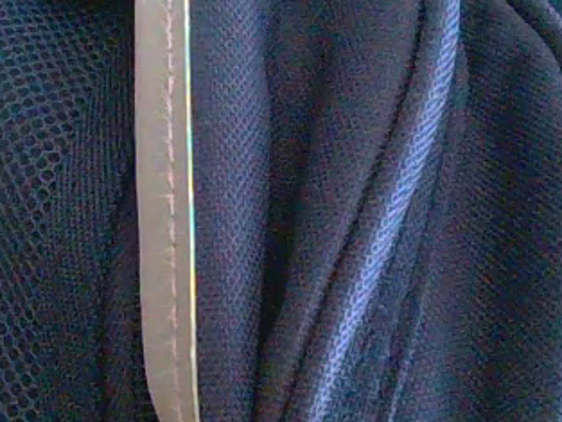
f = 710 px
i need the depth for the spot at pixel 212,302 8.5 cm
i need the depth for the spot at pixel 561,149 11.2 cm
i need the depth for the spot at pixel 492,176 11.6 cm
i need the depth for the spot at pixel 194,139 9.1 cm
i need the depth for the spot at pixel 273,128 10.3 cm
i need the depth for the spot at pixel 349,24 10.6 cm
